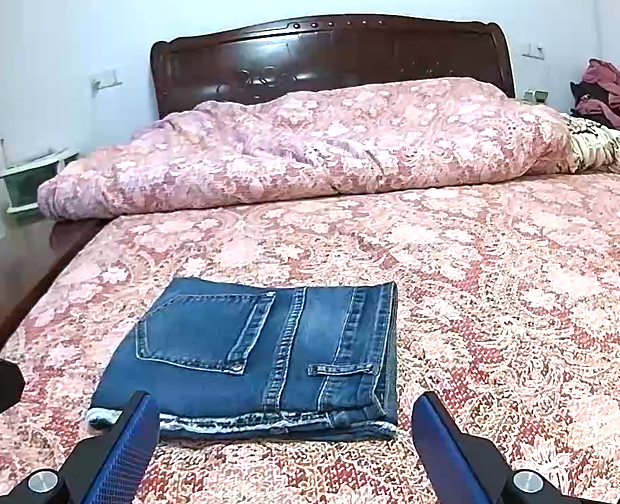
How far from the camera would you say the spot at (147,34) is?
Approximately 1.79 metres
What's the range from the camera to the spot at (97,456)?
Approximately 0.08 metres
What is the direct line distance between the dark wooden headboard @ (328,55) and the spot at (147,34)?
Approximately 0.91 metres
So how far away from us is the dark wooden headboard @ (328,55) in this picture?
Approximately 1.89 metres
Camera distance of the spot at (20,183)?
Approximately 1.69 metres
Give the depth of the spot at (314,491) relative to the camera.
Approximately 0.26 metres
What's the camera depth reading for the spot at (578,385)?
Approximately 0.31 metres
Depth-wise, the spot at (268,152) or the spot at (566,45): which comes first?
The spot at (268,152)
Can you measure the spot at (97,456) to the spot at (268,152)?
Approximately 1.05 metres
